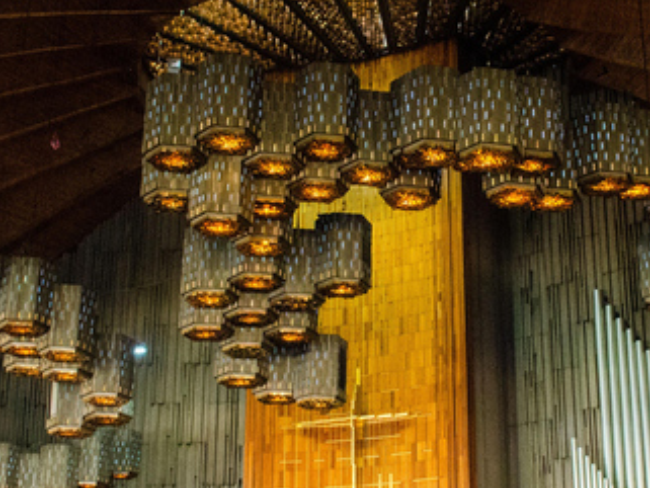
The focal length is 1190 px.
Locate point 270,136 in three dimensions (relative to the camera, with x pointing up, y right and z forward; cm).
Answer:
(114, -57, 1275)

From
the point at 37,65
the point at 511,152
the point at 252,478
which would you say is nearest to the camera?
the point at 511,152

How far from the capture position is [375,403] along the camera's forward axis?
20.8 meters

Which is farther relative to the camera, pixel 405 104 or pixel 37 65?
pixel 37 65

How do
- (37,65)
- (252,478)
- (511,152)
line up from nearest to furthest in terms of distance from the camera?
(511,152)
(37,65)
(252,478)

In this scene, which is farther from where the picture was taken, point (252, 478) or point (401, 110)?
point (252, 478)

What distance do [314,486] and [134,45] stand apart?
27.4ft

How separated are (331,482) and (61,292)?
6.43m

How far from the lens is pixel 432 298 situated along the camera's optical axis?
2058cm

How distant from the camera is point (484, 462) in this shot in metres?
20.1

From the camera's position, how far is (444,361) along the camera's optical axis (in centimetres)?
2010

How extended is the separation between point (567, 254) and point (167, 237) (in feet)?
27.8

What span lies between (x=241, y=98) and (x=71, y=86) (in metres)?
6.11

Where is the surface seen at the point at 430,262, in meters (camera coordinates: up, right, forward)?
(-0.32, 1.85, 20.78)

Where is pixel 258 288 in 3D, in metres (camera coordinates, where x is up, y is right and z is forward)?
(-0.57, -0.84, 15.14)

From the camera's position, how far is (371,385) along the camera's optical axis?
2092 cm

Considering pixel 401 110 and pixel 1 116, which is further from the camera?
pixel 1 116

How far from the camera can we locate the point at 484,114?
1227 cm

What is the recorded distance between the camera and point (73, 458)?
2224 cm

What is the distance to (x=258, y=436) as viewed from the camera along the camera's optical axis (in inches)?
858

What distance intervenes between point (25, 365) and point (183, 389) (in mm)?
6160

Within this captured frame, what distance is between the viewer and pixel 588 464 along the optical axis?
18722 millimetres

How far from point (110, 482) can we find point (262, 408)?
3.27 meters
